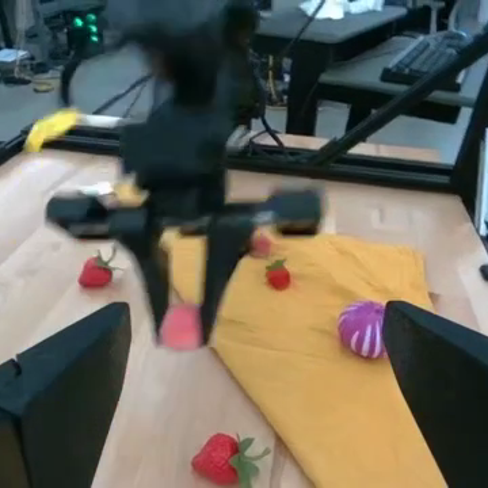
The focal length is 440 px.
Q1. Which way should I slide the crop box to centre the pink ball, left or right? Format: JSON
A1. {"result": "right"}

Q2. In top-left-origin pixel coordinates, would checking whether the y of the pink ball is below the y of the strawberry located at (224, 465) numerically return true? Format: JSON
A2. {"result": "yes"}

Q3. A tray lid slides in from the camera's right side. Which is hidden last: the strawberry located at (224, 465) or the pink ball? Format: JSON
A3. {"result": "the strawberry"}

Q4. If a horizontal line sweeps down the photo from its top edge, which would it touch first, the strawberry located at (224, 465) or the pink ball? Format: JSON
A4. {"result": "the pink ball"}

